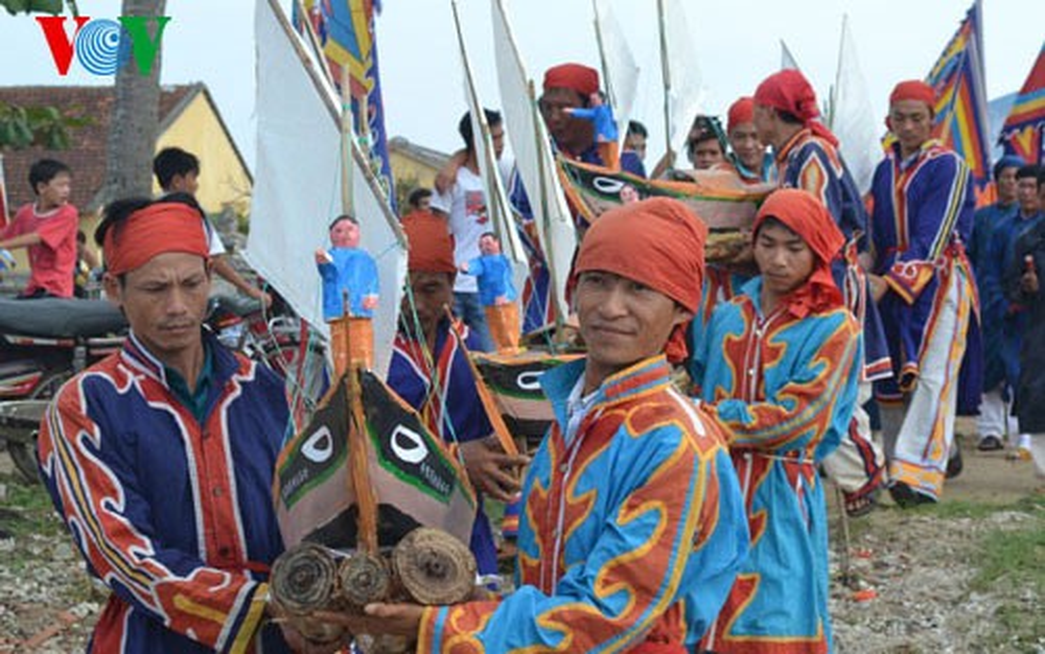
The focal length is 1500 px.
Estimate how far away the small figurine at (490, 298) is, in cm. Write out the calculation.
Opposite edges: (478, 243), (520, 337)
Actual size ≈ 28.2 cm
Size in pixels = √((520 − 478)² + (337 − 243)²) = 103 px
Depth = focal length × actual size / size in pixels = 1500 × 28.2 / 103 = 410.7 cm
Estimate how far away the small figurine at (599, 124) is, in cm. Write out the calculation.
Opposite edges: (578, 107), (619, 170)
Actual size ≈ 30.5 cm
Size in pixels = √((619 − 578)² + (170 − 107)²) = 75 px
Depth = focal length × actual size / size in pixels = 1500 × 30.5 / 75 = 610.0 cm
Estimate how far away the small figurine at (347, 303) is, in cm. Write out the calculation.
Opposite edges: (340, 215), (360, 366)
Actual size ≈ 28.1 cm
Size in pixels = √((360 − 340)² + (366 − 215)²) = 152 px
Depth = focal length × actual size / size in pixels = 1500 × 28.1 / 152 = 277.3 cm
